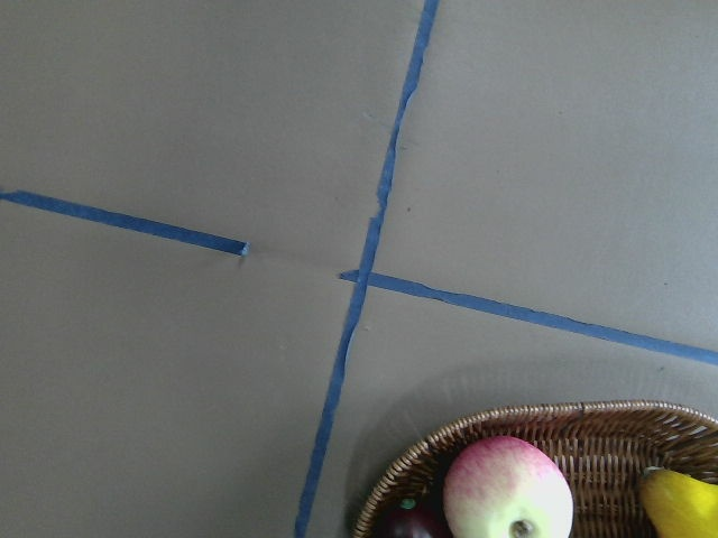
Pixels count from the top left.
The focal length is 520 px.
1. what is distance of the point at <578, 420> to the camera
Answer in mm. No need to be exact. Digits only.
365
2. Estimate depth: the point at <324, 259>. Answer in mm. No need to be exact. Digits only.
385
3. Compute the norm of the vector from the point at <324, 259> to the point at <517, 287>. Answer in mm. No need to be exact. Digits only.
148
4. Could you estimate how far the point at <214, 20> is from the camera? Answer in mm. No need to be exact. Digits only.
378
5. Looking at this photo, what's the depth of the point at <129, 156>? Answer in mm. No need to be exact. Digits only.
376
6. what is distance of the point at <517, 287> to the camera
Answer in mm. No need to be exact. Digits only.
393
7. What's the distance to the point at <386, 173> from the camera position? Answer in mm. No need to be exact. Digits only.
387
